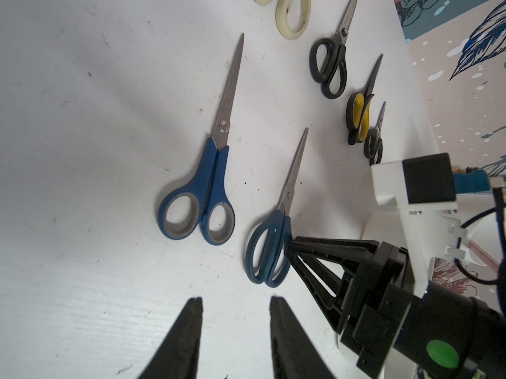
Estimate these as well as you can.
The gap between the jaw tips and the scissors at pixel [204, 190] is about 9.0 cm.
